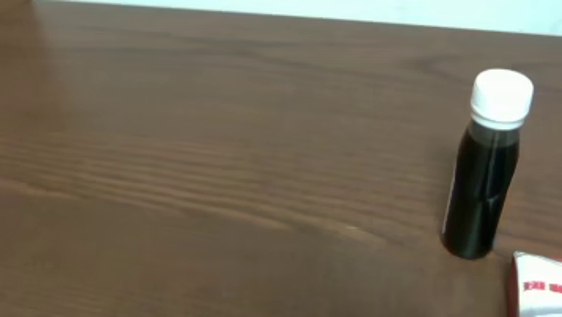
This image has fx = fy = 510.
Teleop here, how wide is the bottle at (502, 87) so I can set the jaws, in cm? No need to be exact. 3 cm
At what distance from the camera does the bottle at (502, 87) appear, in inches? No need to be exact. 10 in
